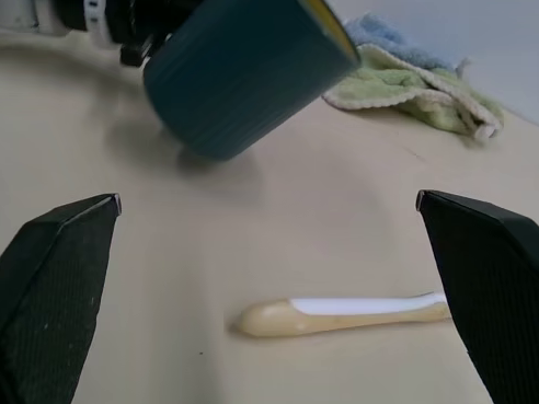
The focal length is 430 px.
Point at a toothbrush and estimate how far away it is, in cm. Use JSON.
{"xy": [346, 313], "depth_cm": 19.1}
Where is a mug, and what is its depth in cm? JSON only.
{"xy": [237, 64], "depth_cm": 19.9}
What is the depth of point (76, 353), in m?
0.07
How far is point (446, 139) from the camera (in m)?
0.45
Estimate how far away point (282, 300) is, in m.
0.18
